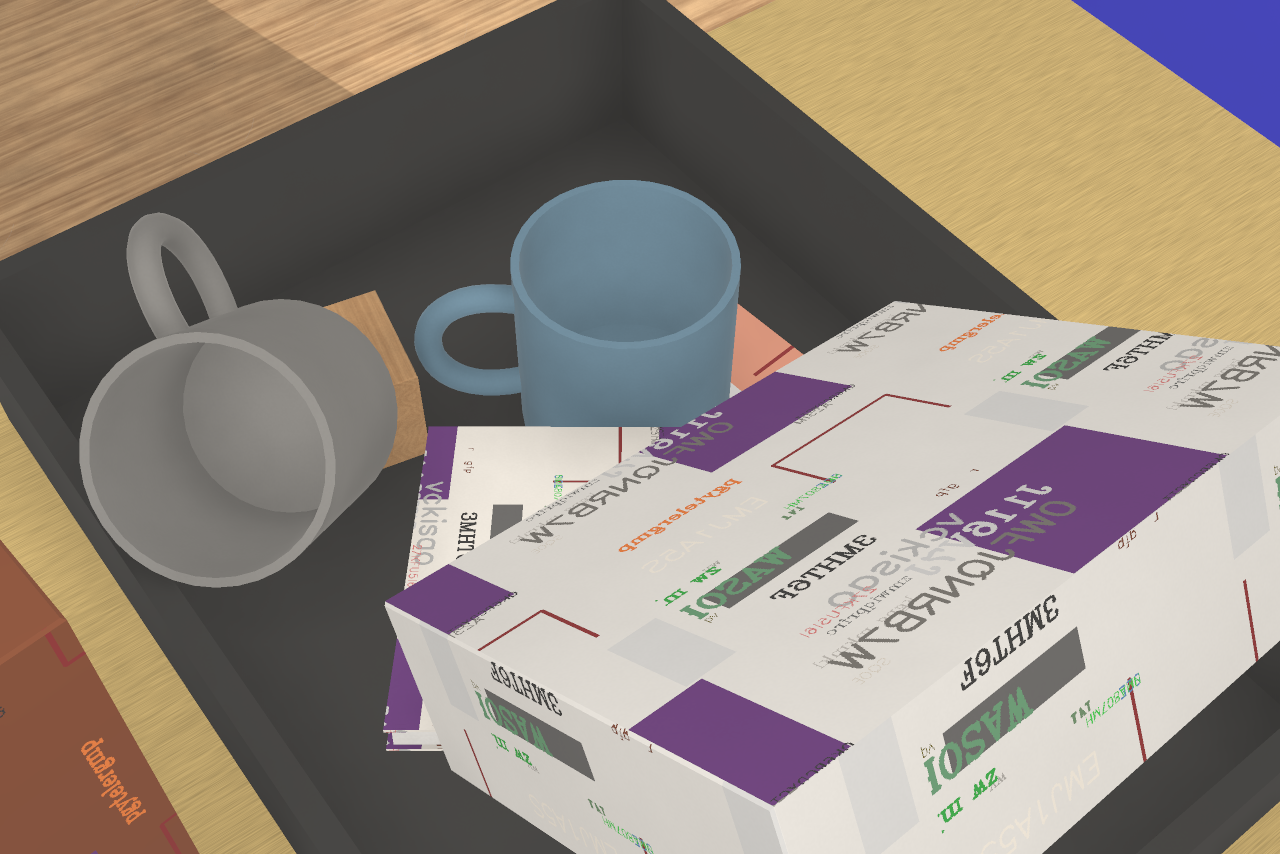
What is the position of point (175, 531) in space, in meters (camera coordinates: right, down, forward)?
(-0.147, 0.033, 0.492)

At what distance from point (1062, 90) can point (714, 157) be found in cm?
18.3

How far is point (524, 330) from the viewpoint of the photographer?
53.9 centimetres

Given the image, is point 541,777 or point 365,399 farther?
point 365,399

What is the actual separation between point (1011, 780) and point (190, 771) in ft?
0.965

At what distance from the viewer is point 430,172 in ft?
2.117

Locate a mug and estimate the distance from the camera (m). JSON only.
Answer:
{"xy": [230, 424], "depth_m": 0.538}

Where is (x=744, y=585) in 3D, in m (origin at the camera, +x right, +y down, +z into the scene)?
(0.025, 0.038, 0.369)

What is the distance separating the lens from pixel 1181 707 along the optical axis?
0.363m

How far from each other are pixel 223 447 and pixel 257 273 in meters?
0.106

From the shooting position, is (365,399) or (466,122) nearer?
(365,399)

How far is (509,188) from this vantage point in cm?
67.4

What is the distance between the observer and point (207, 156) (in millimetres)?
1554

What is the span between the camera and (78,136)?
1.570m

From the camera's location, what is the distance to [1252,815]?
474mm

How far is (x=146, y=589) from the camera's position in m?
0.467

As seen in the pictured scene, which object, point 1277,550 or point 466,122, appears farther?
point 466,122

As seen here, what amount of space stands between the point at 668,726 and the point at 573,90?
404mm
